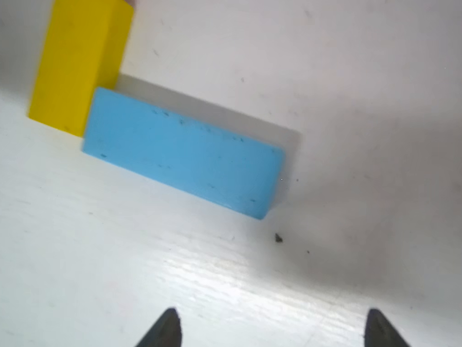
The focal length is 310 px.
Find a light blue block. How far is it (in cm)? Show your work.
Location: (214, 163)
Endpoints: (87, 121), (275, 185)
Size in the image = √((275 − 87)² + (185 − 121)²) = 199 px
Real size ≈ 8.7 cm
Distance from the camera = focal length × real size / size in the image = 310 × 8.7 / 199 = 13.6 cm
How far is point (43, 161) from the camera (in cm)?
15.2
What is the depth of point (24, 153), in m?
0.154
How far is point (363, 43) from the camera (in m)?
0.129
